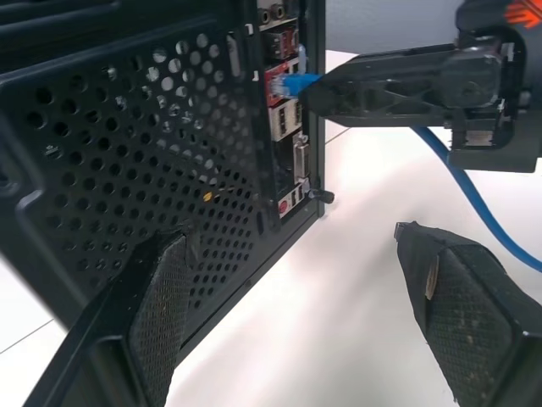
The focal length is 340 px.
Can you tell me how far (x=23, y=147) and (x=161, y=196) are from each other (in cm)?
5.4

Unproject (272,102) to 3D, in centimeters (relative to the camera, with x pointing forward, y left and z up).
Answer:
(18.5, 0.0, 5.8)

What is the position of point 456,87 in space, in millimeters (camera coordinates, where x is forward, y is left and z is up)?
(113, -63, 41)

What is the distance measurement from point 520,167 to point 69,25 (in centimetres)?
15.4

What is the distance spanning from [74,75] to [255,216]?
0.125m

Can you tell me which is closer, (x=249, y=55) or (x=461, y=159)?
(x=461, y=159)

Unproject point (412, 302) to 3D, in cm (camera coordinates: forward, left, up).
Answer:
(9.0, -3.8, -2.6)

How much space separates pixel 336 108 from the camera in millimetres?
150

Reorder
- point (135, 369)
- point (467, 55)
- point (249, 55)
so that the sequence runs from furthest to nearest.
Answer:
point (249, 55) > point (467, 55) > point (135, 369)

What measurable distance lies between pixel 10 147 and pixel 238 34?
101mm

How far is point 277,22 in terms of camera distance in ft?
0.552

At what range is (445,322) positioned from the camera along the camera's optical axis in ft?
0.242

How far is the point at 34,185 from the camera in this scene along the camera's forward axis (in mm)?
101

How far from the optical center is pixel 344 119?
0.496 feet

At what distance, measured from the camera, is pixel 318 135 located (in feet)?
0.781

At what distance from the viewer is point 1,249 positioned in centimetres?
9.9

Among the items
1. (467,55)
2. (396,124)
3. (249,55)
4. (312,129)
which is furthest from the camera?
(312,129)

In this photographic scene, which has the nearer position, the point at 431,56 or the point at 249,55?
the point at 431,56

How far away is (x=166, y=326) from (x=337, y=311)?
0.155 m

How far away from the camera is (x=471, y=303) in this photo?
0.066m

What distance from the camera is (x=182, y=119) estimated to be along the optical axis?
14.0cm

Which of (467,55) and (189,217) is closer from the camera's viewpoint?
(467,55)

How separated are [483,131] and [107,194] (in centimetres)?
13.7
